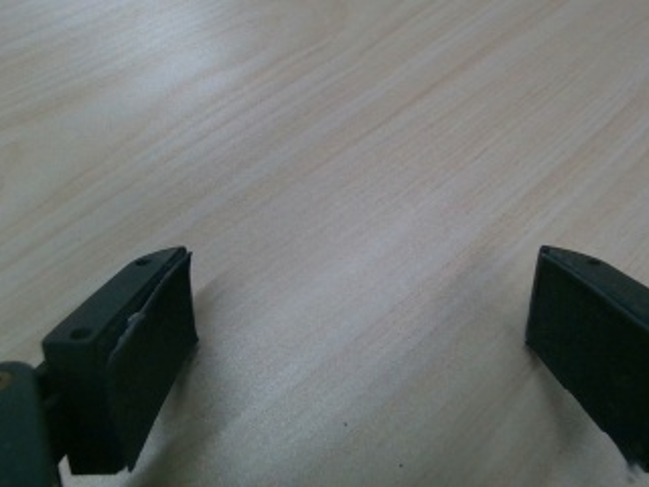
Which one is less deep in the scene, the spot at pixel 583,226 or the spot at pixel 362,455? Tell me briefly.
The spot at pixel 362,455, it seems.
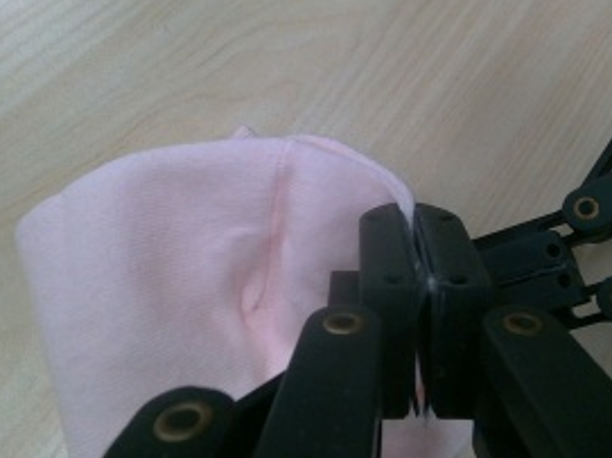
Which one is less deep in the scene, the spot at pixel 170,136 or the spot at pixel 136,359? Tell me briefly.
The spot at pixel 136,359, it seems.
